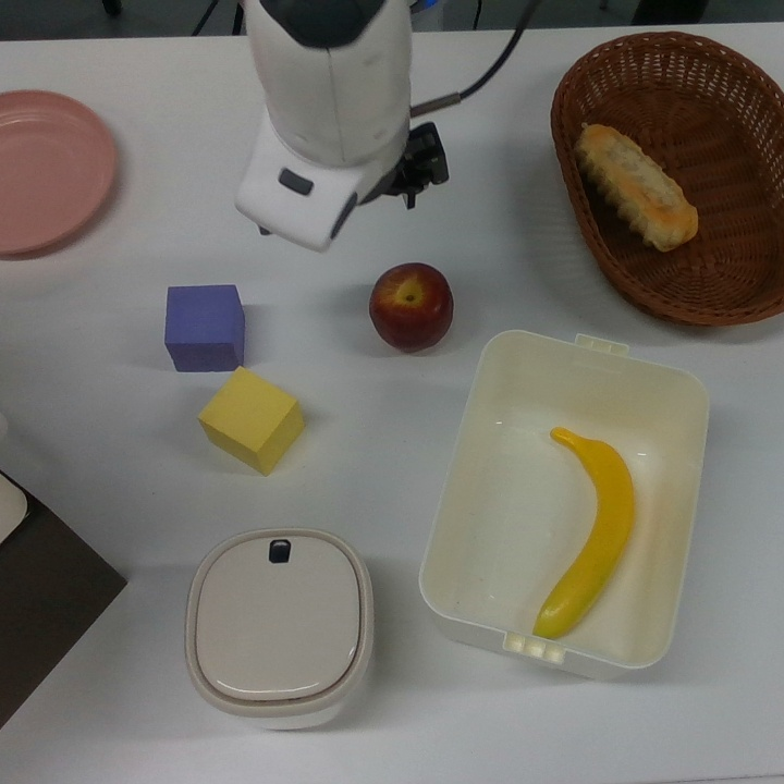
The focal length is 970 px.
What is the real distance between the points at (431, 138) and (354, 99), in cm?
20.4
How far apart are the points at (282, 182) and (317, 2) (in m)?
0.151
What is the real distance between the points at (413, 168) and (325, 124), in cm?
23.0
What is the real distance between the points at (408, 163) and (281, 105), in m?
0.238
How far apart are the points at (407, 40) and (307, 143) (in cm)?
9.4
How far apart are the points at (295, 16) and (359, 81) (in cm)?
4.7
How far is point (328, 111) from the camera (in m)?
0.515
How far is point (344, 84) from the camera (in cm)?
48.9
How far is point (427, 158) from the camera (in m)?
0.706
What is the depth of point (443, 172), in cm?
74.1
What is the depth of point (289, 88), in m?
0.501
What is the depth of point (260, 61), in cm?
49.7
